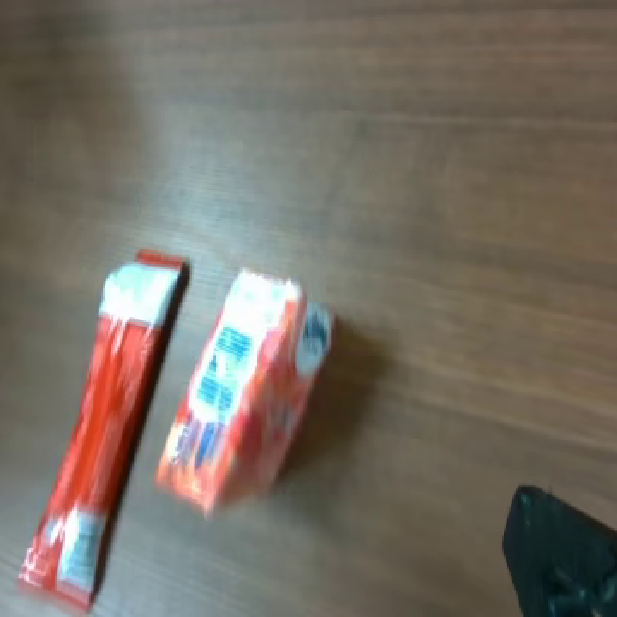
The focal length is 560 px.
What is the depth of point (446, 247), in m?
0.20
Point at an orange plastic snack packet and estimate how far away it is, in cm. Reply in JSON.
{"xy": [237, 420], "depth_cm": 16.4}
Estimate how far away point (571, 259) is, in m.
0.19
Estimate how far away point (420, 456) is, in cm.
19.4
